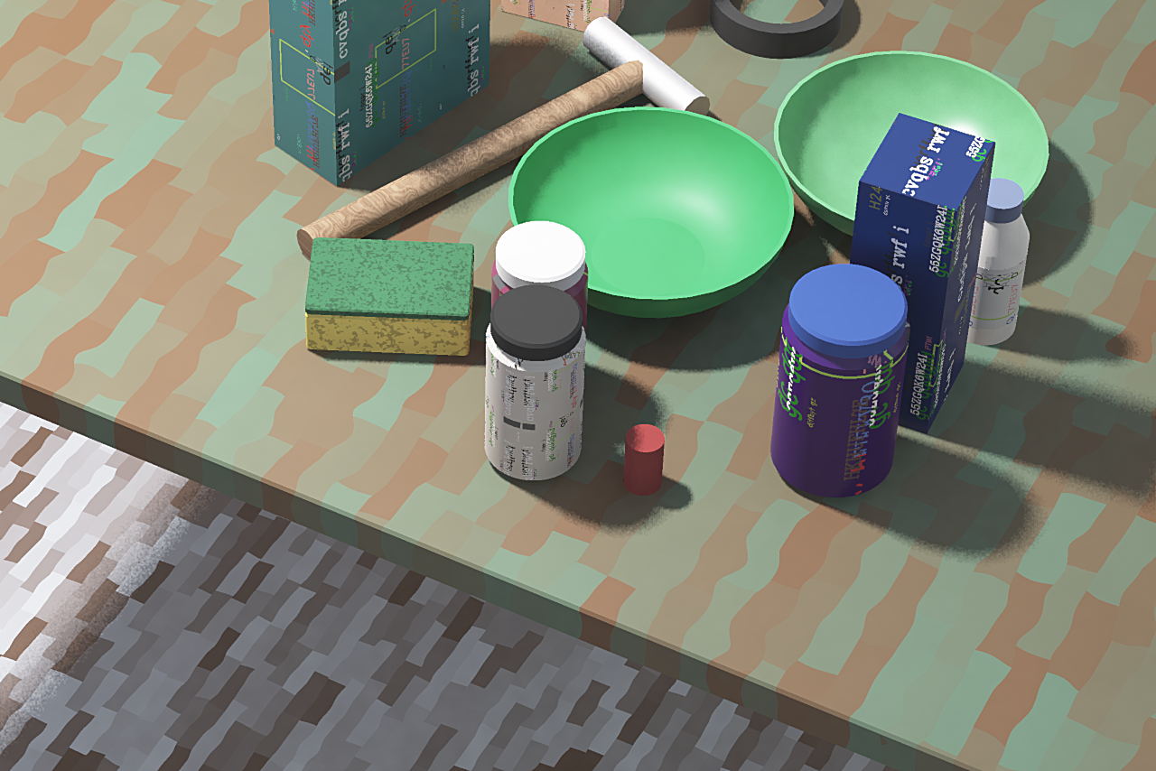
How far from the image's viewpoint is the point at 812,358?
7.427 feet

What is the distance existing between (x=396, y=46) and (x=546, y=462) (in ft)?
1.14

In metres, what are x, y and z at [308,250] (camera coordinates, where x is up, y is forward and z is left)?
(0.091, 2.484, 0.183)

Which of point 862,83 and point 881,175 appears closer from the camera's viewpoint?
point 881,175

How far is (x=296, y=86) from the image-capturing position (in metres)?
2.51

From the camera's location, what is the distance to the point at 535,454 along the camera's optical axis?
91.59 inches

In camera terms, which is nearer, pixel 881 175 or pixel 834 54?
pixel 881 175

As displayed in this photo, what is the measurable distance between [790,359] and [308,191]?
1.402ft

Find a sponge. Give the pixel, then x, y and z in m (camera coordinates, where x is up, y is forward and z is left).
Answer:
[389,296], at (0.059, 2.411, 0.124)

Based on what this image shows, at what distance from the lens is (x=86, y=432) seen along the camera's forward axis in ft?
7.88

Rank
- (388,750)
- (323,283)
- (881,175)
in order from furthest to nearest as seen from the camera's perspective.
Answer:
(388,750), (323,283), (881,175)

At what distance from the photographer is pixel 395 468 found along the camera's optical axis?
7.730ft

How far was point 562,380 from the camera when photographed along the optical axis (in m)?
2.29

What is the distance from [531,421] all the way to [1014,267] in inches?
13.64

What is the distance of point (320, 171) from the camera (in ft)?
8.36

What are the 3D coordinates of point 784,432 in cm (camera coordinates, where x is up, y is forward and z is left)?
(-3.0, 232.6, -13.1)

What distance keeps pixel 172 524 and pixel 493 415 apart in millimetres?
954

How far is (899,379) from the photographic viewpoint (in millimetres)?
2293

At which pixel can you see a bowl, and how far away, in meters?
(658,207), 2.531 meters
